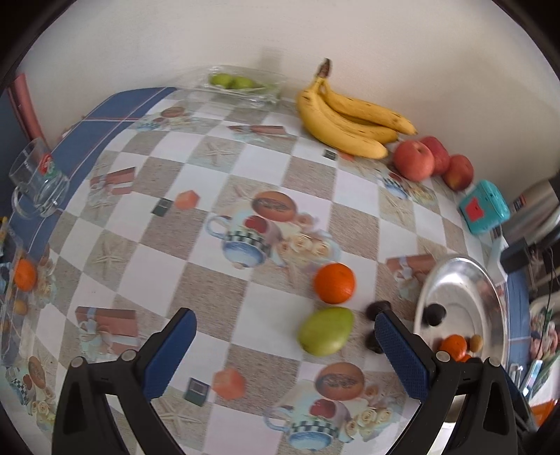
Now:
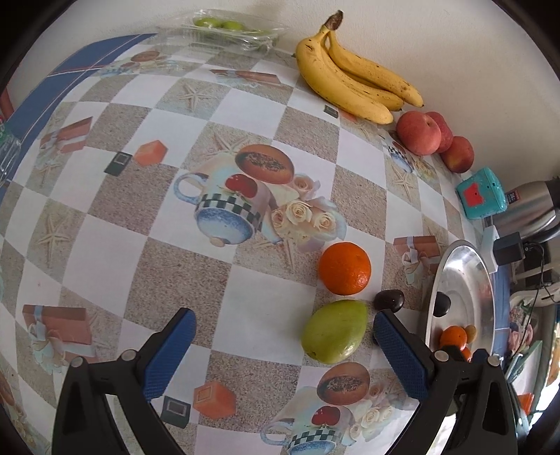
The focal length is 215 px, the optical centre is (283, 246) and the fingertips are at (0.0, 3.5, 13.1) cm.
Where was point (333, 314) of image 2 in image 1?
[320, 316]
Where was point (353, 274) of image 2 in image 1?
[337, 286]
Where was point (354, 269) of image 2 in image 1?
[338, 282]
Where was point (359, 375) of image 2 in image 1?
[354, 375]
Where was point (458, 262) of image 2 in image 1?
[458, 275]
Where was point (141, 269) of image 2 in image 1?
[181, 283]
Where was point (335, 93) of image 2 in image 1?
[332, 137]
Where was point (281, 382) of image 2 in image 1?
[284, 373]
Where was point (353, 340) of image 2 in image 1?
[337, 337]
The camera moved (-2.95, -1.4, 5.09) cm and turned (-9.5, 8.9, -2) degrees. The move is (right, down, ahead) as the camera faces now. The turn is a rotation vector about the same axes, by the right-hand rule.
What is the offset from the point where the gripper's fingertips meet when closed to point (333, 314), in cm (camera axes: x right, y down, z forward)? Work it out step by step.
In image 1: (320, 316)
Lens distortion: small
With the camera's turn undone = (320, 316) rotated by (9.5, -8.9, 2) degrees = (284, 278)
Shift in x = 284 - 333 = -49 px
Pixels from centre = 284 - 283 = 1 px
Depth = (focal length × move right - pixels from centre × move ahead) / shift = (215 × (-2.95) - 1 × 5.09) / (-49) = (-634.25 - 5.09) / (-49) = -639.34 / (-49) = 13.0 cm
Right of the camera ≈ 3.1 cm
Down from the camera ≈ 4.3 cm
Offset = (right, down, depth) - fingertips = (3.1, 4.3, 13.0) - (0.0, 3.5, 13.1) = (3.1, 0.8, -0.1) cm
Between the fingers? maybe
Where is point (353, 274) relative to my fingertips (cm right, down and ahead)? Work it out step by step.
In image 1: (337, 286)
Lens distortion: small
With the camera's turn undone = (337, 286) rotated by (9.5, -8.9, 2) degrees = (301, 250)
Shift in x = 301 - 353 = -52 px
Pixels from centre = 301 - 283 = 18 px
Depth = (focal length × move right - pixels from centre × move ahead) / shift = (215 × (-2.95) - 18 × 5.09) / (-52) = (-634.25 - 91.62) / (-52) = -725.87 / (-52) = 14.0 cm
Right of the camera ≈ 4.7 cm
Down from the camera ≈ 1.9 cm
Offset = (right, down, depth) - fingertips = (4.7, 1.9, 14.0) - (0.0, 3.5, 13.1) = (4.7, -1.6, 0.9) cm
Between the fingers? maybe
